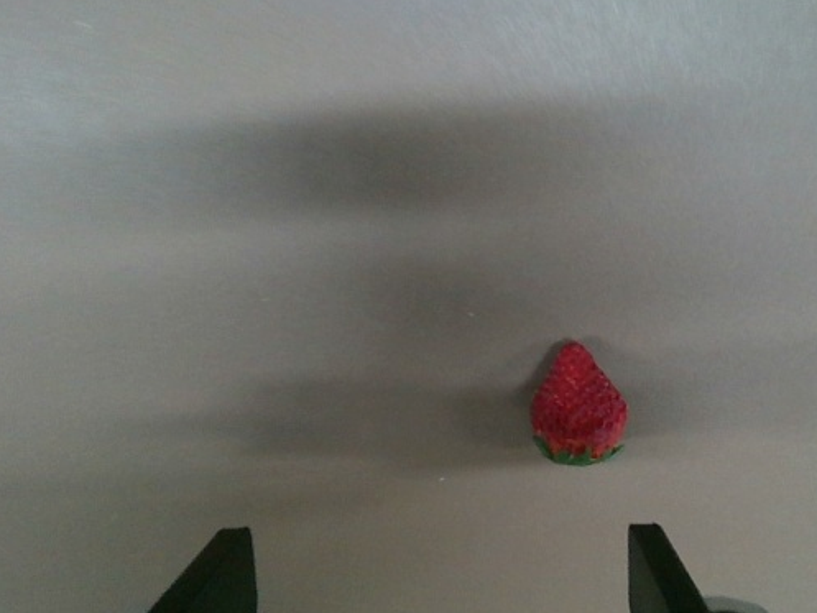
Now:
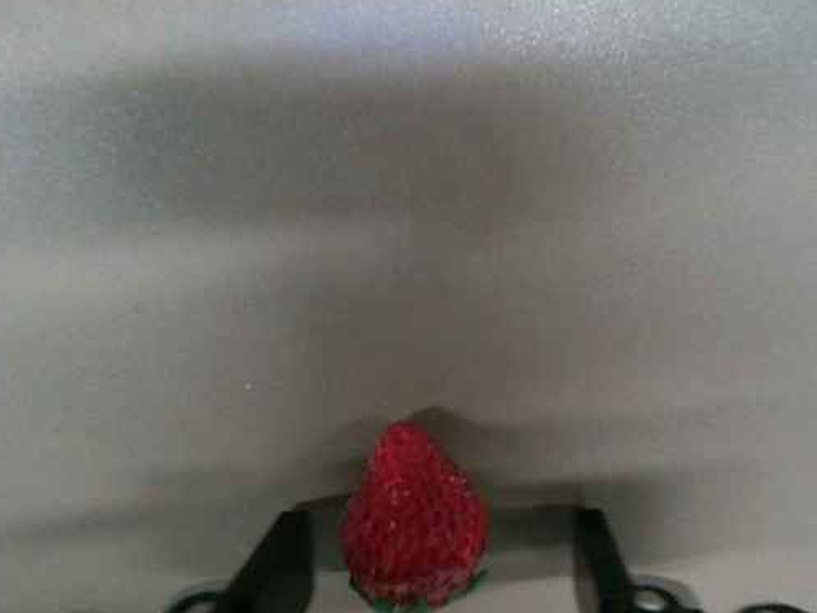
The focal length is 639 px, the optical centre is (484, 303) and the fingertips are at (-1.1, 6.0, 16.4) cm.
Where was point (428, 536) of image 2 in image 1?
[597, 410]
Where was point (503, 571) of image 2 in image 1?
[634, 447]
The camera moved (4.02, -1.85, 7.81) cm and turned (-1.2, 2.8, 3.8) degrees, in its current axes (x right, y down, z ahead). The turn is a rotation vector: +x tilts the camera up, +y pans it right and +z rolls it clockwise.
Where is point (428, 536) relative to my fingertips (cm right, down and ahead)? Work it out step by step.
Match in image 1: (597, 410)
Lens distortion: small
Without the rotation = (597, 410) rotated by (1.2, -2.8, -3.8) degrees = (571, 389)
Shift in y = 389 - 536 = -147 px
Pixels from centre = 389 - 303 = 86 px
Depth = (focal length * move down - pixels from centre * move ahead) / shift = (639 * (-1.85) - 86 * 7.81) / (-147) = (-1182.15 - 671.66) / (-147) = -1853.81 / (-147) = 12.6 cm
Right of the camera = (x - centre x) * depth / focal length = (428 - 484) * 12.6 / 639 = -1.1 cm
Down from the camera = (y - centre y) * depth / focal length = (536 - 303) * 12.6 / 639 = 4.6 cm
From the fingertips = (right, down, depth) - fingertips = (-1.1, 4.6, 12.6) - (-1.1, 6.0, 16.4) = (0.0, -1.4, -3.8) cm
Between the fingers? maybe
